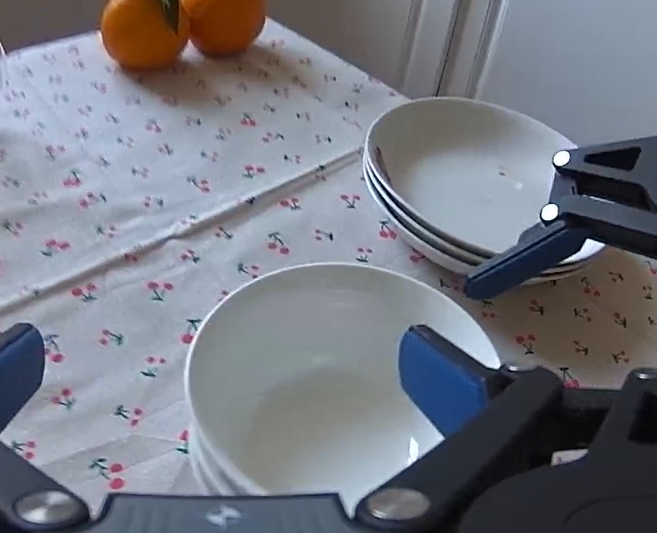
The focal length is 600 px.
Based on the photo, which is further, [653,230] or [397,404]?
[397,404]

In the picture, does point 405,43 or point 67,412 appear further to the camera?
point 405,43

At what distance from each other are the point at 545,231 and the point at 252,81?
35.0cm

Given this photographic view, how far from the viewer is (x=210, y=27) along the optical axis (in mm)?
496

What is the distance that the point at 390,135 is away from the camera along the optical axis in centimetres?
41.1

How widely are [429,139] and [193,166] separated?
0.175 metres

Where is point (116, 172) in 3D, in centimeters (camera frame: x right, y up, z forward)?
(-14.3, 6.3, 38.3)

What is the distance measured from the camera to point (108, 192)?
366 mm

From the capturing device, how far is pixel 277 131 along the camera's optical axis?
0.453 metres

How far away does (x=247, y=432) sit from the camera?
0.724 ft

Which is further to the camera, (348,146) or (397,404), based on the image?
(348,146)

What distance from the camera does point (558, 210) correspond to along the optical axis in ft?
0.733

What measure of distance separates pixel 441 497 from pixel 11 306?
289 mm

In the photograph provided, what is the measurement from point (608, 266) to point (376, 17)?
0.906 m

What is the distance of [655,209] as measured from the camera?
0.646 feet

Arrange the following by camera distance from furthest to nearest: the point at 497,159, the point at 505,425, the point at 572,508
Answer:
1. the point at 497,159
2. the point at 505,425
3. the point at 572,508

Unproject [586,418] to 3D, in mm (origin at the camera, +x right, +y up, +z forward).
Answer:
(43, -25, 89)

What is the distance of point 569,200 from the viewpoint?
221mm

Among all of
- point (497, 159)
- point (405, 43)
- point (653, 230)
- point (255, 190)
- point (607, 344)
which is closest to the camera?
point (653, 230)

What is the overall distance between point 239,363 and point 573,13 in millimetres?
903

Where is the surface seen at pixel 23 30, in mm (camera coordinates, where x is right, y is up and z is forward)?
(-626, 486, 1053)

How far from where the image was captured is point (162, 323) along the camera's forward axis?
0.306 meters

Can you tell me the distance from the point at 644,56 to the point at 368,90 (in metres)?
0.583
